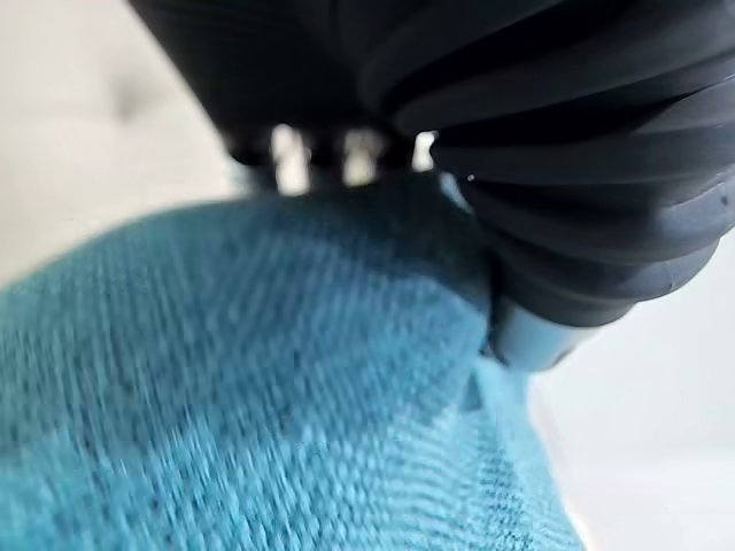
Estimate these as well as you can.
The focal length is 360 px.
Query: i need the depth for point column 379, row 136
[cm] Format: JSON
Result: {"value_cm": 10.9}
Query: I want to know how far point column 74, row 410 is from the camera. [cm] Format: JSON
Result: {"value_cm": 6.4}
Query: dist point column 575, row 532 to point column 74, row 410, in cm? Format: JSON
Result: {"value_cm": 11.6}
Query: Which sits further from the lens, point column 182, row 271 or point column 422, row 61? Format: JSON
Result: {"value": "point column 182, row 271"}
